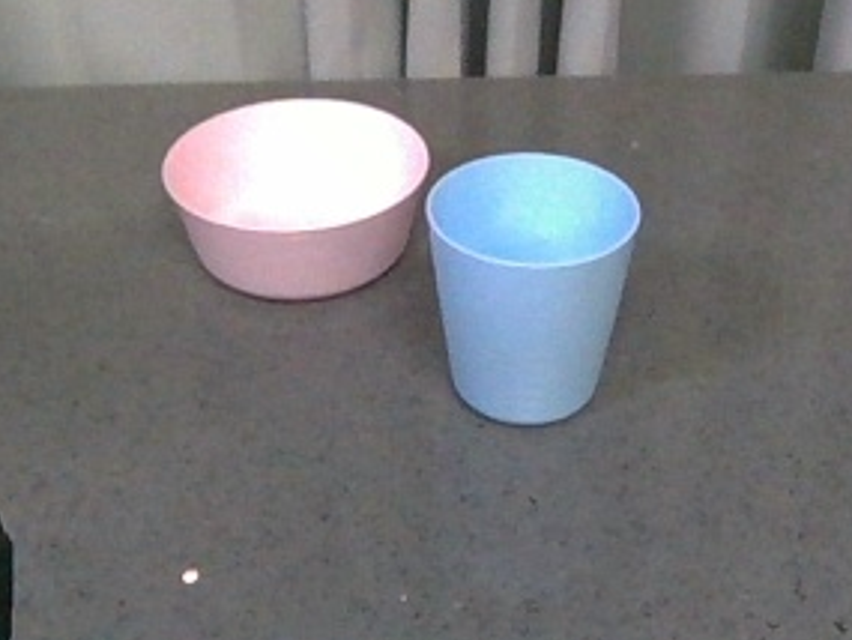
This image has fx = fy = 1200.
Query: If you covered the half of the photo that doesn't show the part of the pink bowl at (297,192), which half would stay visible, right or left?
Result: left
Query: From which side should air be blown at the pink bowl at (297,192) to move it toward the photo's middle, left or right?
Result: left
